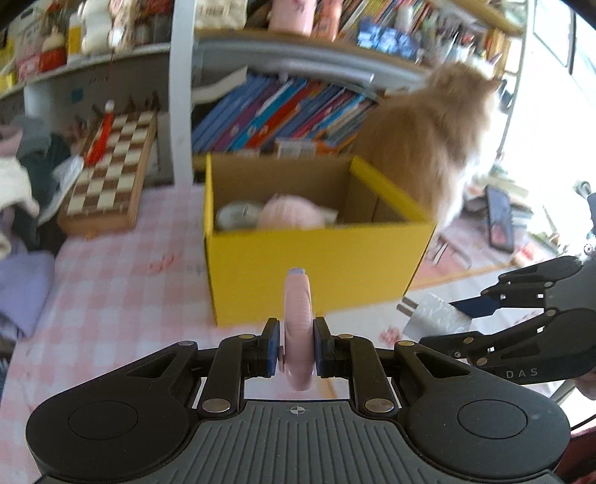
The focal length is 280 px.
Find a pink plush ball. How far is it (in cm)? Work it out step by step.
Location: (288, 210)
Endpoints: (260, 212), (321, 212)
Span in pixels = 321 − 260 = 61 px
Actual span ≈ 7.0 cm
Depth = focal length × actual span ÷ span in pixels = 280 × 7.0 ÷ 61 = 32.1 cm
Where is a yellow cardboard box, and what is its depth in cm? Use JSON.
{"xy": [361, 261], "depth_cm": 27.1}
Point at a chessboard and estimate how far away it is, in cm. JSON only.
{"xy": [102, 202], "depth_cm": 35.4}
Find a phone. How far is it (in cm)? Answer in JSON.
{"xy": [501, 237], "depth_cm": 49.3}
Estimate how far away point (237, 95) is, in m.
0.524
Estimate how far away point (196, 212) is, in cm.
45.1
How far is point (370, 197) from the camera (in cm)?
39.2
